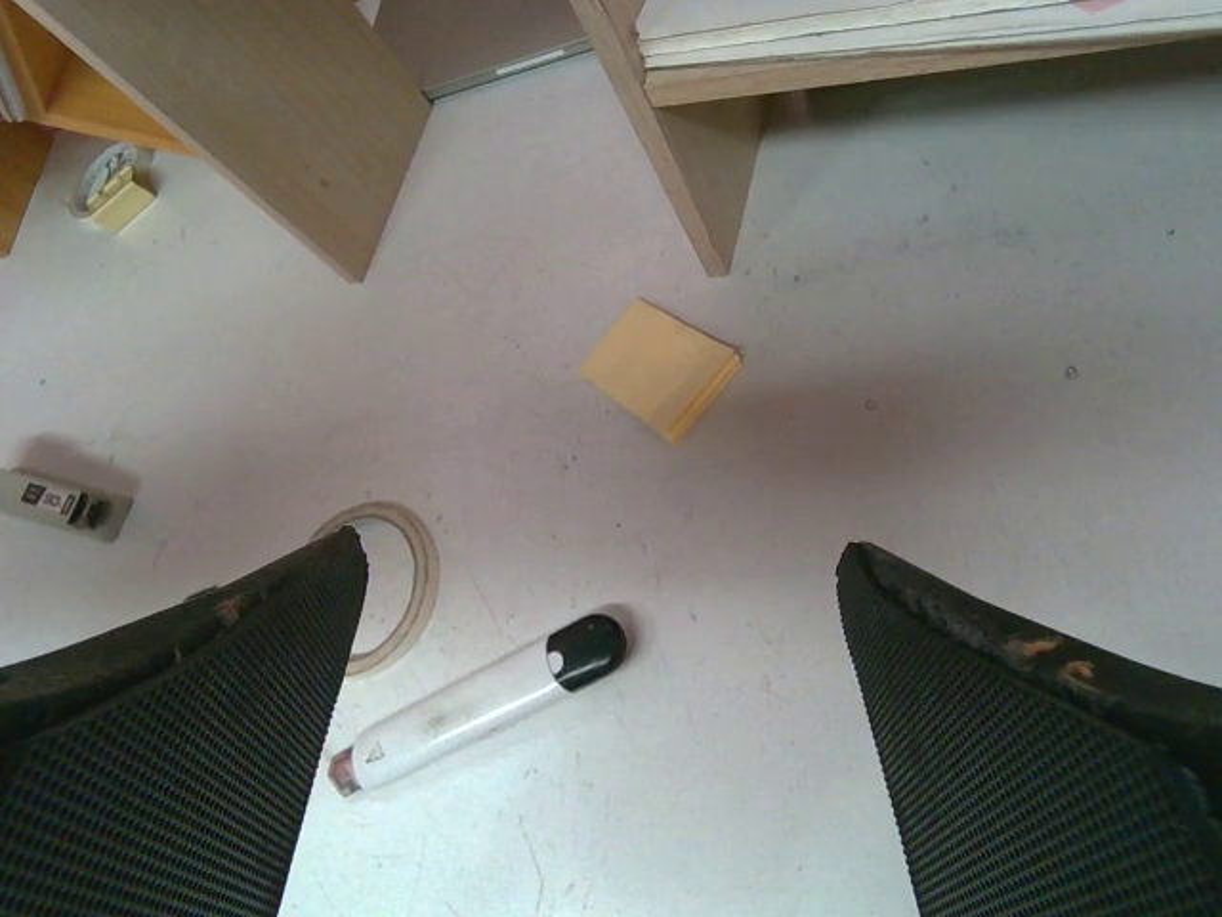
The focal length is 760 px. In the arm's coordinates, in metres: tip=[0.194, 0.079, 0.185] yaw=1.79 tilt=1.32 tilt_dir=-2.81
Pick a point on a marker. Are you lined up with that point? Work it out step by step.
Marker: at (575, 658)
Spot straight below the gripper: (783, 681)
Offset right in the image ≈ -0.084 m
Offset up in the image ≈ 0.011 m
Image right, in the arm's axes = (cos(yaw), sin(yaw)) = (cos(1.79), sin(1.79)) = (-0.217, 0.976)
Image up, in the arm's axes = (-sin(yaw), cos(yaw)) = (-0.976, -0.217)
Move = offset right * image right + offset up * image up = -0.084 * (-0.217, 0.976) + 0.011 * (-0.976, -0.217) = (0.007, -0.084) m
New position = tip + move = (0.194, 0.079) + (0.007, -0.084) = (0.201, -0.005) m
Distance to move = sqrt(0.007^2 + (-0.084)^2) = 0.084 m
Lined up (within 0.02 m)? 0.084 >= 0.02, so no
